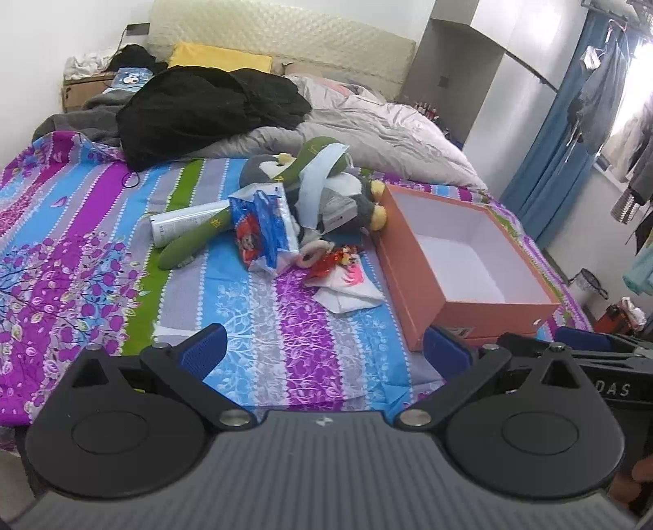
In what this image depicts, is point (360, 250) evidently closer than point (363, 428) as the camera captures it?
No

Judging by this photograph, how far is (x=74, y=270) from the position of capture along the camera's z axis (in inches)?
15.39

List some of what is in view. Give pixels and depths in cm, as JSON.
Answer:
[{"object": "striped floral bedsheet", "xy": [81, 228], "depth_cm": 45.8}, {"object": "yellow pillow", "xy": [220, 56], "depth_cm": 150.3}, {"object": "empty orange box", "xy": [486, 314], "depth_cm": 43.4}, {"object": "blue face mask", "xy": [318, 179], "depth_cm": 52.8}, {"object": "grey penguin plush", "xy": [351, 204], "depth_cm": 57.5}, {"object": "green plush", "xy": [196, 236], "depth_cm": 49.4}]

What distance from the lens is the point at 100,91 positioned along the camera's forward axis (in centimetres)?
120.6

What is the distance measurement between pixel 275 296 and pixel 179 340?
17.3 cm

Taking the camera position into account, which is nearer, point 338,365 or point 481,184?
point 338,365

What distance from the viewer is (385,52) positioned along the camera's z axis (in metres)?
1.802

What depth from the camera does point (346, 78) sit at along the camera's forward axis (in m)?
1.861

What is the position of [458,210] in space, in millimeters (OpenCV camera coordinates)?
(334, -117, 718)

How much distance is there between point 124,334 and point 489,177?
263.5 cm

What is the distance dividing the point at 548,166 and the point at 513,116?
0.541 metres

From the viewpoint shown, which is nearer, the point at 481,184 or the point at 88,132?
the point at 88,132

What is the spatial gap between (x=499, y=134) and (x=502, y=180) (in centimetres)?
49.5

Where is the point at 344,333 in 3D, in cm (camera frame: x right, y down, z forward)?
(2.7, 11.8, 46.1)

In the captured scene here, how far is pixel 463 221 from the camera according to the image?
2.434 ft

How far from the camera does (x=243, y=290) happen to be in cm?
48.0

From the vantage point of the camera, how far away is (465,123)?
195.2 cm

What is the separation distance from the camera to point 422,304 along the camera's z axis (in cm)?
45.6
